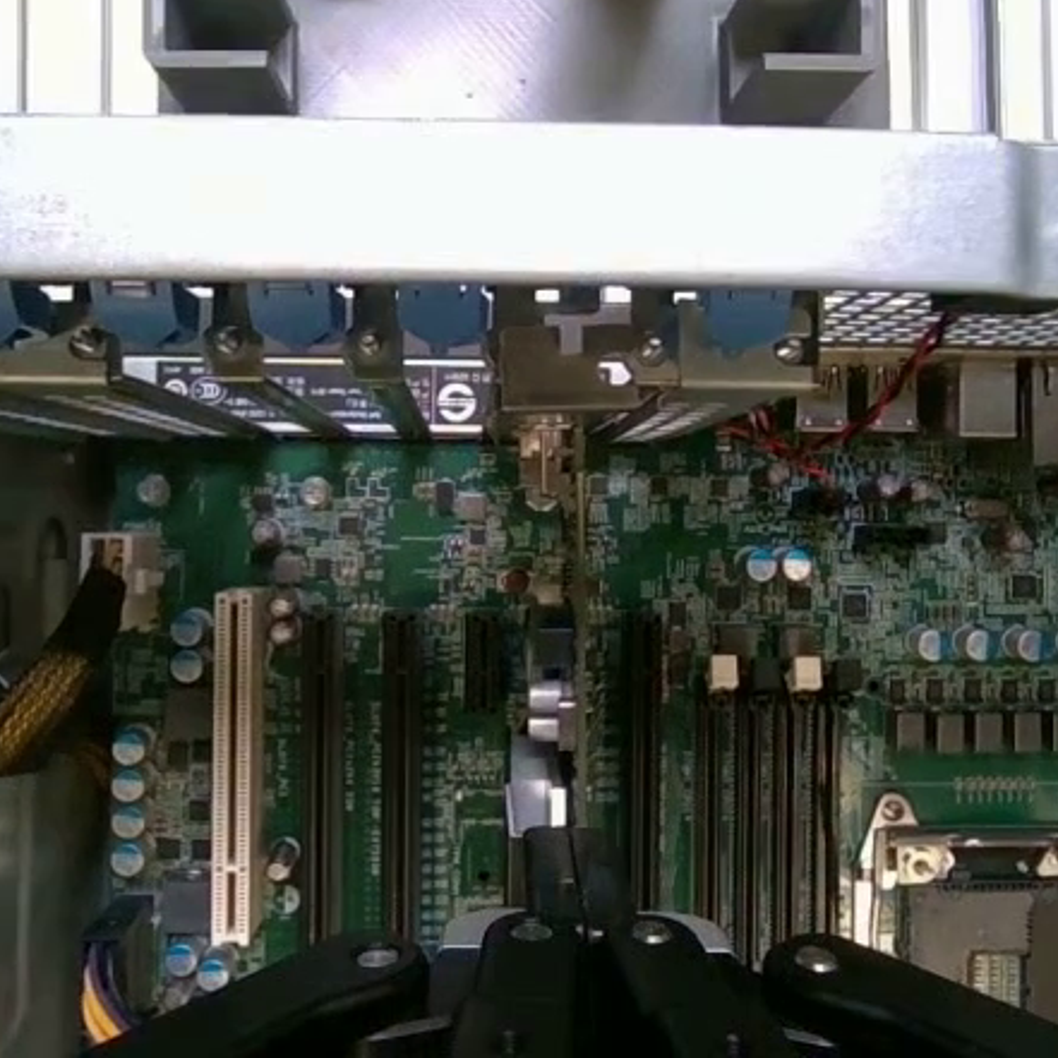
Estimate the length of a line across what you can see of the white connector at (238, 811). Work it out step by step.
True size ~ 8.7 cm
Edges: (237, 946), (241, 589)
Size in the image = sqrt((241 - 237)**2 + (946 - 589)**2) = 357 px
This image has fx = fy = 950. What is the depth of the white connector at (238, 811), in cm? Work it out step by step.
Depth = focal length * true size / size in the image = 950 * 8.7 / 357 = 23.2 cm
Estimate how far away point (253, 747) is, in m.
0.234
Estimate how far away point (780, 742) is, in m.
0.245
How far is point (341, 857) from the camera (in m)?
0.242
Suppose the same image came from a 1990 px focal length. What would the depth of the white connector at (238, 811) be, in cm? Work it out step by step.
Depth = focal length * true size / size in the image = 1990 * 8.7 / 357 = 48.5 cm
